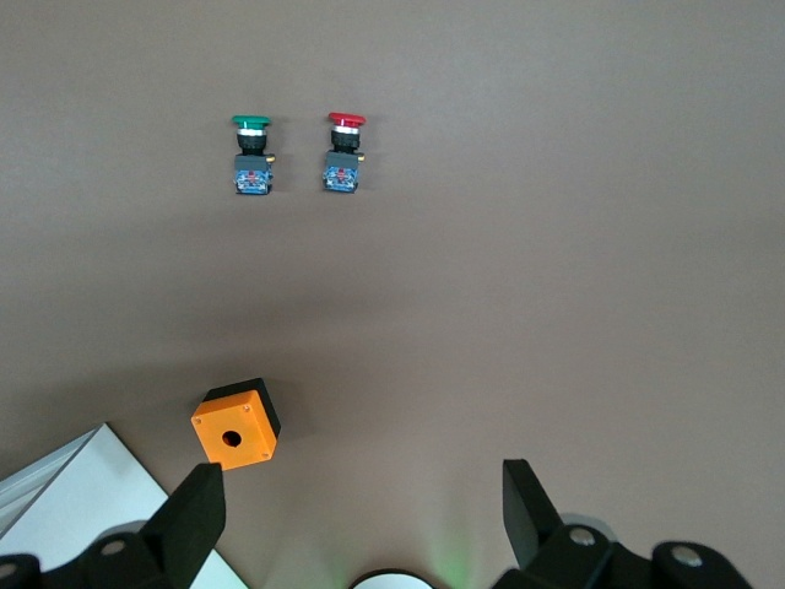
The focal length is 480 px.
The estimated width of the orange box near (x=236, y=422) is 3.6 inches.
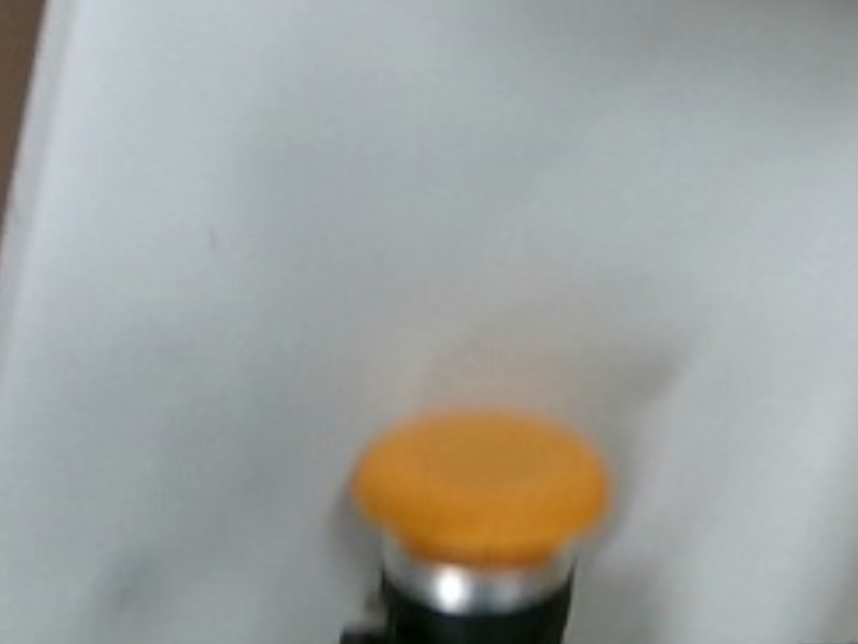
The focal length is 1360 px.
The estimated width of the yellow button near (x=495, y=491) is 1.0 inches.
